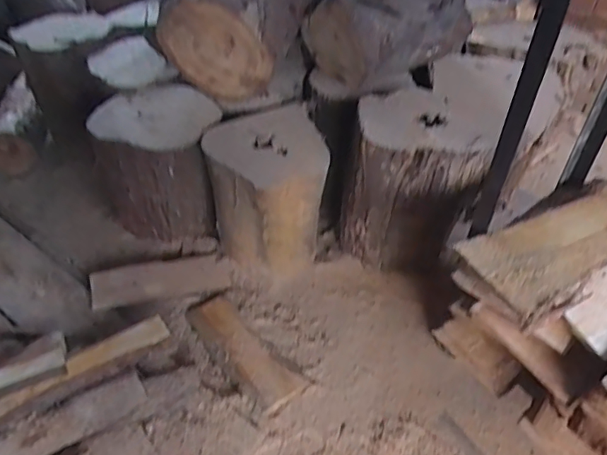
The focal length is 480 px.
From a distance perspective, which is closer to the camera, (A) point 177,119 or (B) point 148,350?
(B) point 148,350

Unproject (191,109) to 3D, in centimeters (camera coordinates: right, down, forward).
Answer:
(-40.1, -42.2, 174.1)

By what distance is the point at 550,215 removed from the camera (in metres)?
1.233

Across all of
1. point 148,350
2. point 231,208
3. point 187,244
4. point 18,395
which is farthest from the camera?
point 187,244

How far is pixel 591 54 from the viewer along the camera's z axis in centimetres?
211.2

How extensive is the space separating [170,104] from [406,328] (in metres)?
1.140

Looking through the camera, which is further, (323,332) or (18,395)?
(323,332)

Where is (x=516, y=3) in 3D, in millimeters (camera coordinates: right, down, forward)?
(1062, -1116, 2426)

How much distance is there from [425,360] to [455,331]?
0.265 m

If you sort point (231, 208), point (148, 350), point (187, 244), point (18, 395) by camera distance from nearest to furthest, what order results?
point (18, 395) < point (148, 350) < point (231, 208) < point (187, 244)

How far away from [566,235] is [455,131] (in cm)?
49.6

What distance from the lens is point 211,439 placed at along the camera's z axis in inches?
51.91

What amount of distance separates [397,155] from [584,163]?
20.46 inches

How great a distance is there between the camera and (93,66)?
6.015ft

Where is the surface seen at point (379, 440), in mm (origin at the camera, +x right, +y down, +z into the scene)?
(215, 601, 1357)

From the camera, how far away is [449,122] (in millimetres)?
1559

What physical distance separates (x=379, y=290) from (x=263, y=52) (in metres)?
0.902

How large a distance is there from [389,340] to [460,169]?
60.0cm

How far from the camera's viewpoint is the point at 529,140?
5.678ft

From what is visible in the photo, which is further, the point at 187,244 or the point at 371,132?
the point at 187,244

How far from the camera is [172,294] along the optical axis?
1.677 meters

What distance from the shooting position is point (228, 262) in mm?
1826

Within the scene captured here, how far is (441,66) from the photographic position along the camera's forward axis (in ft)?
6.593
